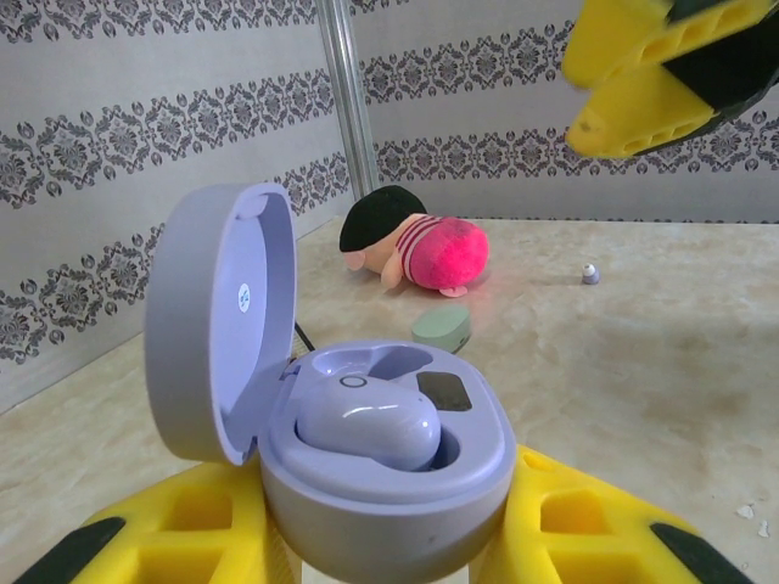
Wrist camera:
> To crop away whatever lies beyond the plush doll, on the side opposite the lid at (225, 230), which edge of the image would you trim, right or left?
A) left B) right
B)
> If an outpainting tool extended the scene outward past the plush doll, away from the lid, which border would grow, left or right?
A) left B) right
B)
